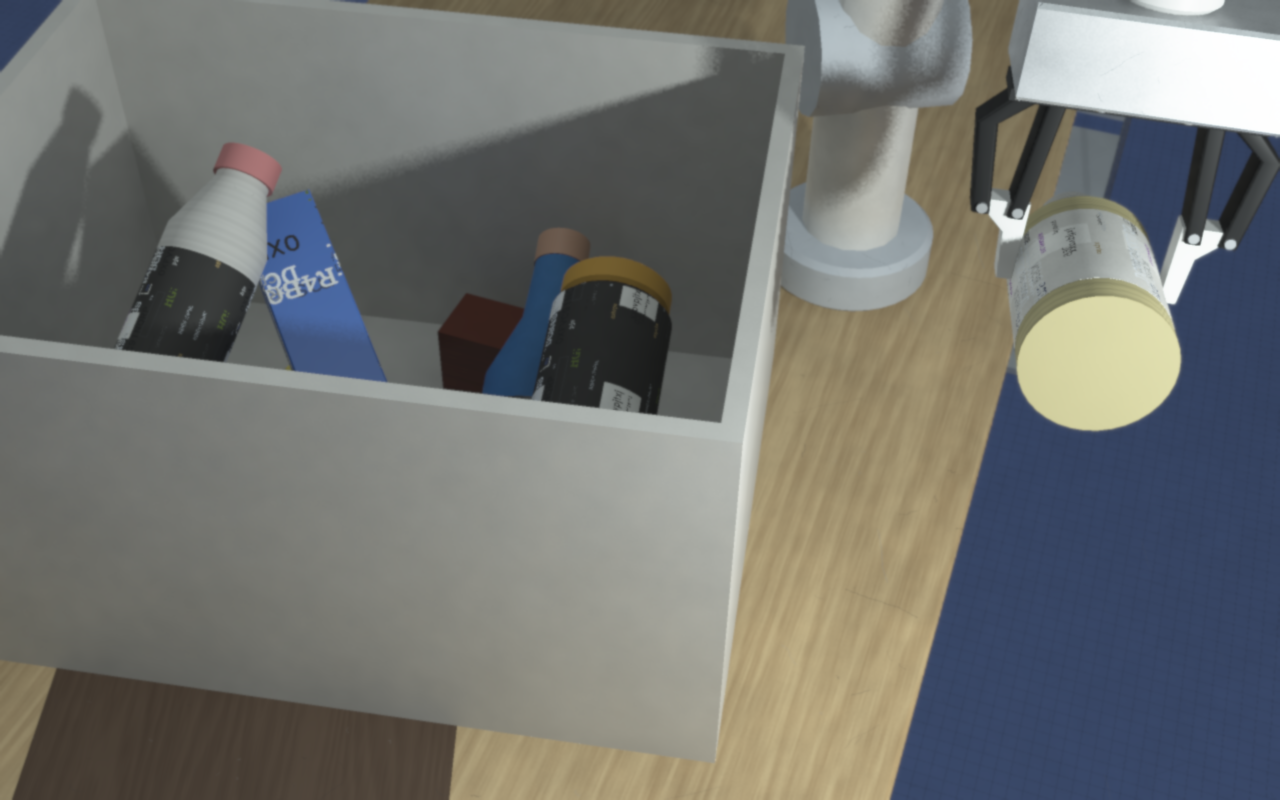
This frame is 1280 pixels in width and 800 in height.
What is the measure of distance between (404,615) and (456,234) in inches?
11.59

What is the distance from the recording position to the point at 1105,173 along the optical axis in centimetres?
225.2

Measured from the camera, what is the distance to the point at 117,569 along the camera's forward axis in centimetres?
72.2

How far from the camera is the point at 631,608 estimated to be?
68.2 centimetres

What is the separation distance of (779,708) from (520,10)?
0.706 metres

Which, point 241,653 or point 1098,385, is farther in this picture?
point 241,653

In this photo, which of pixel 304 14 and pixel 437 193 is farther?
pixel 437 193

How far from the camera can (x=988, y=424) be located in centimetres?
92.9

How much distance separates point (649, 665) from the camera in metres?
0.708

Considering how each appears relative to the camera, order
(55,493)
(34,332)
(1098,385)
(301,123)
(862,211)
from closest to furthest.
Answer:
(1098,385)
(55,493)
(34,332)
(301,123)
(862,211)

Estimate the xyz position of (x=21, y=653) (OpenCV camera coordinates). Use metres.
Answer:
(-0.312, 0.128, 0.784)

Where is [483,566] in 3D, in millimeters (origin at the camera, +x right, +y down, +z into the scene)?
(-68, 73, 679)

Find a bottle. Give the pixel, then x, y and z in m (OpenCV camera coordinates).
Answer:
[1090,315], at (0.177, -0.033, 0.610)

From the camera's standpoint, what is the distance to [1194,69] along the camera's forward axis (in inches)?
23.22

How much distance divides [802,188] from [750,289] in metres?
0.386

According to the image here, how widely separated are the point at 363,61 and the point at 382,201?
0.095 meters

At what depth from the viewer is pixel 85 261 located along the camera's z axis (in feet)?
2.891

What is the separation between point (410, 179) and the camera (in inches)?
35.70
